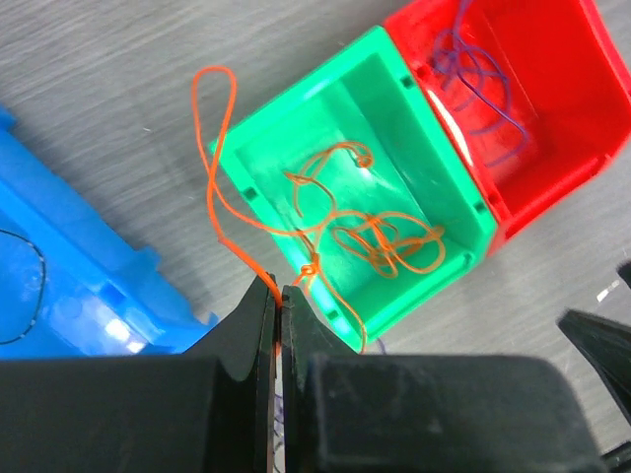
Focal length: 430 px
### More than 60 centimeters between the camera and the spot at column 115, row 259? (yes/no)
No

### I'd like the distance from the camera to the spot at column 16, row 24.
27 centimeters

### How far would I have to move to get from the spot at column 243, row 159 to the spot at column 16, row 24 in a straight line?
17 centimeters

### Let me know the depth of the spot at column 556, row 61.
30 centimeters

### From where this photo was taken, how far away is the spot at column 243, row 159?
31 centimeters

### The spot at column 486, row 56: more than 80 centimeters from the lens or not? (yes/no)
No

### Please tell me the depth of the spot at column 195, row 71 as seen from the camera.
30 centimeters

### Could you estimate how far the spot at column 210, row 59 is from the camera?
30 centimeters

